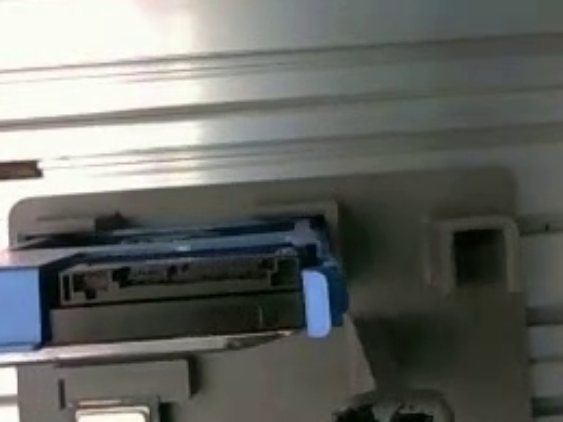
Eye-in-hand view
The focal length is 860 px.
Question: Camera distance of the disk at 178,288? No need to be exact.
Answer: 22 centimeters

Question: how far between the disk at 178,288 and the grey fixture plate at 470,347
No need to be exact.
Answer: 19 centimeters

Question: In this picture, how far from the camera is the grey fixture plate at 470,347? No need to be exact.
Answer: 37 centimeters

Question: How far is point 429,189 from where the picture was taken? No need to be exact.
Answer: 37 centimeters

